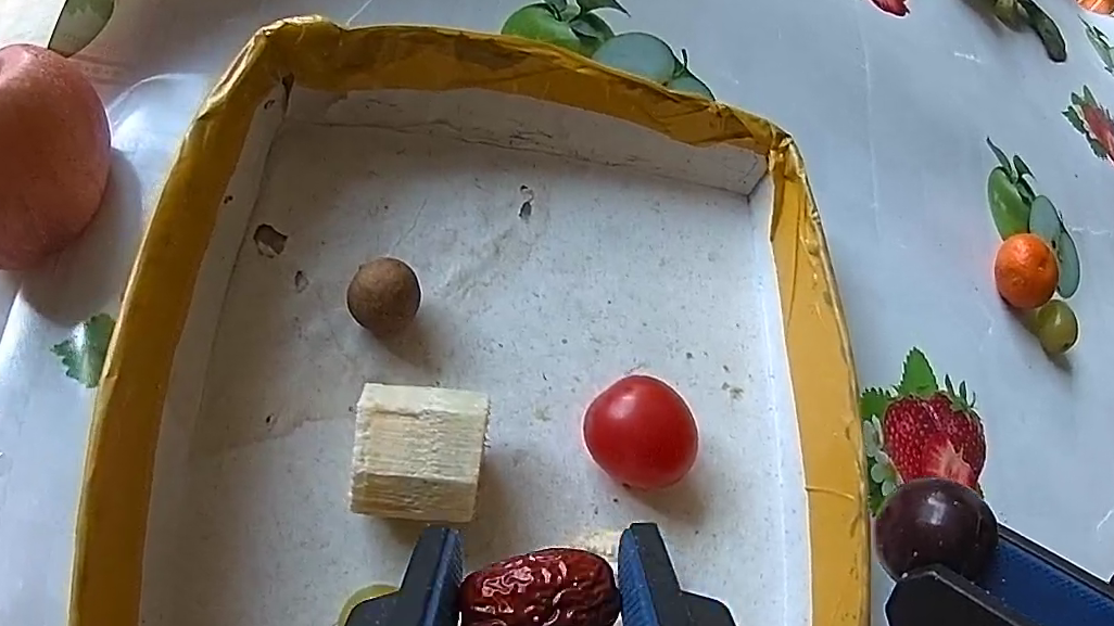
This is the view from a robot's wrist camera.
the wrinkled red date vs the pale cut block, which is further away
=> the pale cut block
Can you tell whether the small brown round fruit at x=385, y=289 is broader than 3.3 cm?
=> no
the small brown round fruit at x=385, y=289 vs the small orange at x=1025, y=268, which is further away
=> the small orange
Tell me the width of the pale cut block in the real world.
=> 3.1 cm
